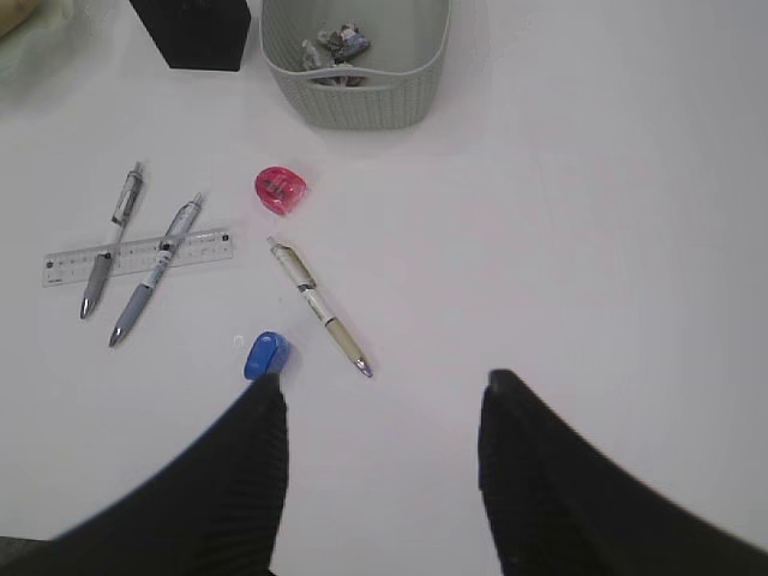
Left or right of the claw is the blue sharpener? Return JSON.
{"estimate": "left"}

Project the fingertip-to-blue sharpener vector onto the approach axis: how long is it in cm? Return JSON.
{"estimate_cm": 27.1}

